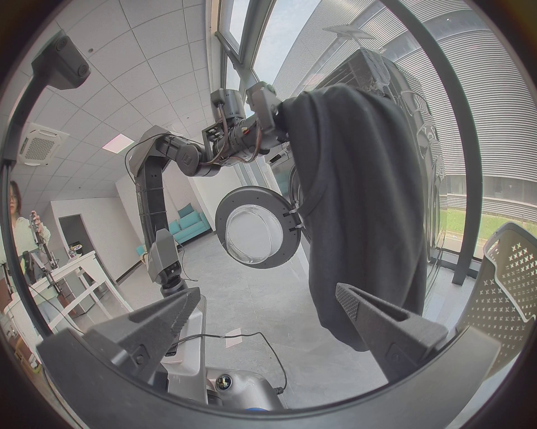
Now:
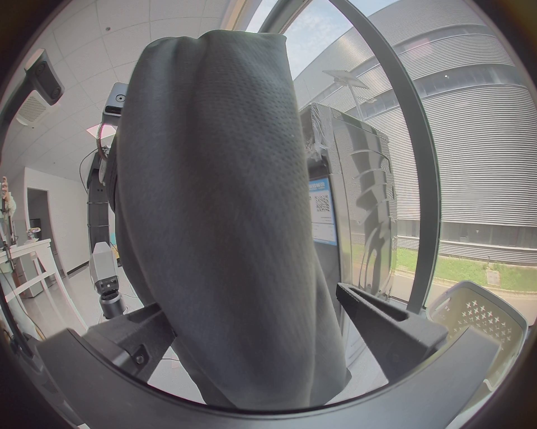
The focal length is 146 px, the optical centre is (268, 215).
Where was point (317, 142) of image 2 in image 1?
[378, 80]
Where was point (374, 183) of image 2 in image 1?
[424, 122]
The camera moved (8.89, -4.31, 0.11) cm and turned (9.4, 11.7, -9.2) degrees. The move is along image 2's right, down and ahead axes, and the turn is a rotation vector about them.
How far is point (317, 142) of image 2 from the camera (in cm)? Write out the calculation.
Same point in image 1: (378, 80)
Lens distortion: too large to triangulate
Estimated depth ≈ 19.7 cm
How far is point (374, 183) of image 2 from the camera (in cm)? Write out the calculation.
Same point in image 1: (424, 122)
Lens distortion: too large to triangulate
Estimated depth ≈ 28.0 cm
